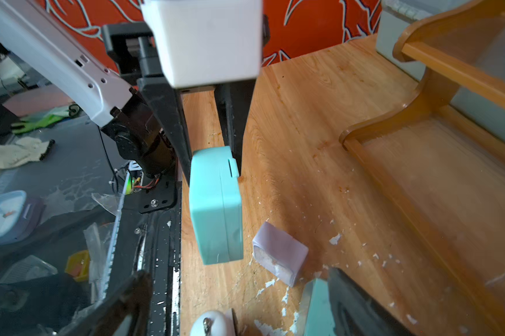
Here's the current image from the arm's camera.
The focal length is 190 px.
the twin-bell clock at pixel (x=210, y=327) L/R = left
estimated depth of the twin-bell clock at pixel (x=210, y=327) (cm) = 16
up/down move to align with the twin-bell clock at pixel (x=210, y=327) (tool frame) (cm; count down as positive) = +10
